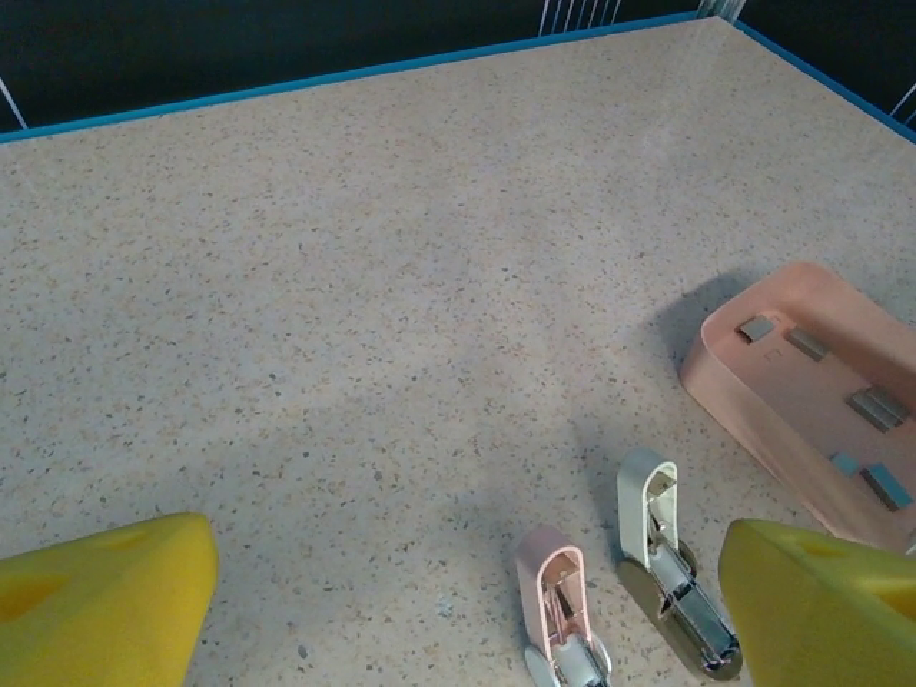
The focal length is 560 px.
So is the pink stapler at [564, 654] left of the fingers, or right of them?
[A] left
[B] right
B
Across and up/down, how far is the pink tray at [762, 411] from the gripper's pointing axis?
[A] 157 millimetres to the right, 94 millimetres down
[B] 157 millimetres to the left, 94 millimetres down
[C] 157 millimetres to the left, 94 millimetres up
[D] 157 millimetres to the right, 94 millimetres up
A
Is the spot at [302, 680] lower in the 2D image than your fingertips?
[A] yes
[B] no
A
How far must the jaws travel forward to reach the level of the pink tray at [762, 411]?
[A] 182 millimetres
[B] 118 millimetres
A
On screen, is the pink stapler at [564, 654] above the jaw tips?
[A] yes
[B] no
B
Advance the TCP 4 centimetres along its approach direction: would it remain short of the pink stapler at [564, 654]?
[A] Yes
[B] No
A
